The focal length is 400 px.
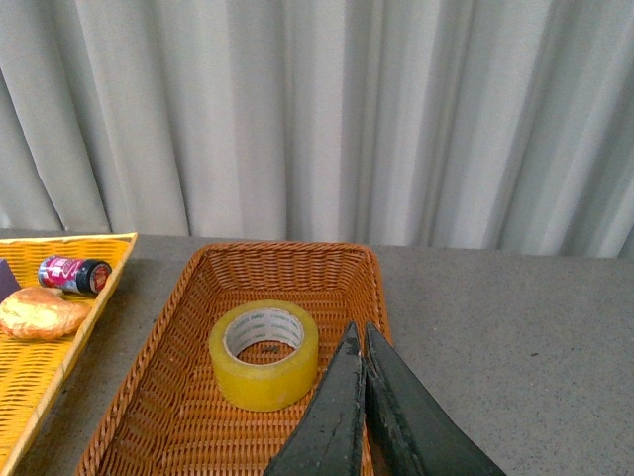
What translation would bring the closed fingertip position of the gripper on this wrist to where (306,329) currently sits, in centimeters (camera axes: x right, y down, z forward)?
(-1.9, 6.7, 30.5)

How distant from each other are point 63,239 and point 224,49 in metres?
0.350

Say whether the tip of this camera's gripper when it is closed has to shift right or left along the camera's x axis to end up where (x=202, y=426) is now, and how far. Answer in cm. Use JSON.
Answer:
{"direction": "left", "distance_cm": 11.6}

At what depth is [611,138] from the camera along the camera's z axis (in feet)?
1.897

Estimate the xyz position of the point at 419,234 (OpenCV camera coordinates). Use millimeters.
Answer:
(179, -14, 692)

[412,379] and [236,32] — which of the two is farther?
[236,32]

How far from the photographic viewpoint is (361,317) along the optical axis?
18.18 inches

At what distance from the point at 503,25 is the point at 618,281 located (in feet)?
1.371

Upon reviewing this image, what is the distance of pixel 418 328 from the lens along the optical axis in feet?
1.645

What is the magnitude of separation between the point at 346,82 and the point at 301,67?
6.7cm

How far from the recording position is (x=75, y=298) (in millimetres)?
528

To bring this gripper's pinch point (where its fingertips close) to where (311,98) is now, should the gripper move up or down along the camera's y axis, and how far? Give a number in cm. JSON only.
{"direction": "up", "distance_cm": 22.9}

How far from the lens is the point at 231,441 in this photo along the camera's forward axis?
0.354m

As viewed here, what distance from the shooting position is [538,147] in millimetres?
609

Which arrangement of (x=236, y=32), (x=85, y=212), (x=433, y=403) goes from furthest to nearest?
1. (x=85, y=212)
2. (x=236, y=32)
3. (x=433, y=403)

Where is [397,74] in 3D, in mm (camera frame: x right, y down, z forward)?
(114, -238, 558)

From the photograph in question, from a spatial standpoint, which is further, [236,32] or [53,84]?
[53,84]

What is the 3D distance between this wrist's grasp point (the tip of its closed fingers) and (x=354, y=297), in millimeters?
415

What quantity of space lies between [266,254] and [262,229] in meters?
0.145

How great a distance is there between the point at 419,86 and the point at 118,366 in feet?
1.714

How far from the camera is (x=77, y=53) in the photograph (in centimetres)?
55.3

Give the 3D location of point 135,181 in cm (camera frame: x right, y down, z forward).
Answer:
(-29.1, -9.7, 62.6)

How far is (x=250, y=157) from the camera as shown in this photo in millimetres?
596

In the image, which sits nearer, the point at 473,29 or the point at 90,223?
the point at 473,29

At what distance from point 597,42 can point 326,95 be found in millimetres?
360

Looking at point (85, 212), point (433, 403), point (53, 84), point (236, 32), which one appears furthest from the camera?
point (85, 212)

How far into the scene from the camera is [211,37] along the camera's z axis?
0.511 meters
